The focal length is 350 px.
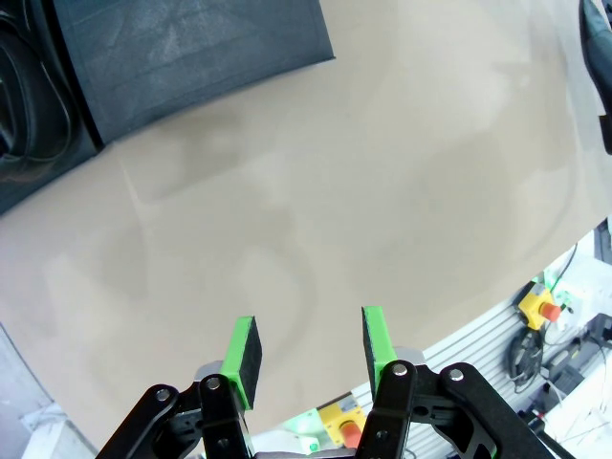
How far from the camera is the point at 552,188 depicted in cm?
46.2

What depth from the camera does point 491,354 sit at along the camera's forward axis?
69.5 cm

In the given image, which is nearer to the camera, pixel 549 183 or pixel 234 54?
pixel 234 54

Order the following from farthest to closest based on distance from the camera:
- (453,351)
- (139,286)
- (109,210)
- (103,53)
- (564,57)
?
1. (453,351)
2. (564,57)
3. (139,286)
4. (109,210)
5. (103,53)

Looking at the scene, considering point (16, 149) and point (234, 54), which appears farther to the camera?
point (234, 54)

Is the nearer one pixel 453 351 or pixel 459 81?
pixel 459 81

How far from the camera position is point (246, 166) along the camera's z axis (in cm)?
34.1

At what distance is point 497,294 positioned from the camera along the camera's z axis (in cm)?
47.1

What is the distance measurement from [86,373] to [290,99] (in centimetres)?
39.6

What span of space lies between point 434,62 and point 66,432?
6.016 feet

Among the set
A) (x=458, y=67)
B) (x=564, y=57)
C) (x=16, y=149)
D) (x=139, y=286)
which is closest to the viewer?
(x=16, y=149)

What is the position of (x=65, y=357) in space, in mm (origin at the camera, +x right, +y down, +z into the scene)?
(-292, 147, 328)

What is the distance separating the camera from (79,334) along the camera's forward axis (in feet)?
1.08

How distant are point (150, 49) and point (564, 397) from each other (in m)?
1.23

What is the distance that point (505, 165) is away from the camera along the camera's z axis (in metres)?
0.42

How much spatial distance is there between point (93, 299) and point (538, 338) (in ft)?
3.01

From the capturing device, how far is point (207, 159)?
1.082ft

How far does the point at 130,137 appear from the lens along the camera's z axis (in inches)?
11.99

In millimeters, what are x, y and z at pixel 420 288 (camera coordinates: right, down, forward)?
(145, 69, 428)

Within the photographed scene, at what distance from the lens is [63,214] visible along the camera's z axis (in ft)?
0.98

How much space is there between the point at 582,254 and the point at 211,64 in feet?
2.92

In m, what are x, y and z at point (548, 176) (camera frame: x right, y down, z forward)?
(0.383, -0.093, 0.455)

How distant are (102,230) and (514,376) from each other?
879 mm
